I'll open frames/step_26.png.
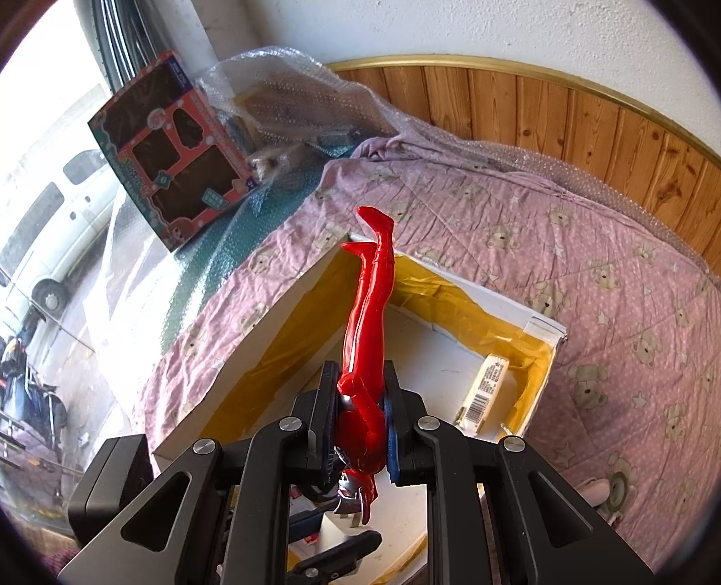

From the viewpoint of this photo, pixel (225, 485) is 2.4 in away.
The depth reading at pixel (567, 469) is 7.6 in.
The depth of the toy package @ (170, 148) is 19.8 in.
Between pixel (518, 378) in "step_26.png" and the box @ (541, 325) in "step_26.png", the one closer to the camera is the box @ (541, 325) in "step_26.png".
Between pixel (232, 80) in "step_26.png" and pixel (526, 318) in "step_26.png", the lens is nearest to pixel (526, 318) in "step_26.png".
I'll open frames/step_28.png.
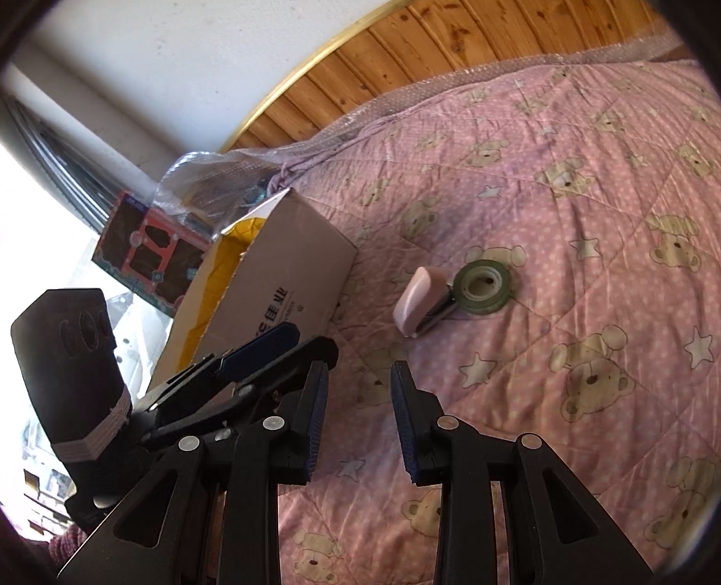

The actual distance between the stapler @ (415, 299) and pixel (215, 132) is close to 34.0 in.
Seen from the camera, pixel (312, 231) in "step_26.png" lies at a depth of 19.3 in.
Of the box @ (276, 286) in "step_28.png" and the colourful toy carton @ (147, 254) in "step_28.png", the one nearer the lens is the box.
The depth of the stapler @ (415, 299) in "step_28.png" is 8.5 in.
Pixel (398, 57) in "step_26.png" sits 16.2 in from the camera.
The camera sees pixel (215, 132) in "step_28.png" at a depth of 27.6 in.
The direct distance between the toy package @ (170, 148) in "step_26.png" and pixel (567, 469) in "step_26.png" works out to 36.1 in.
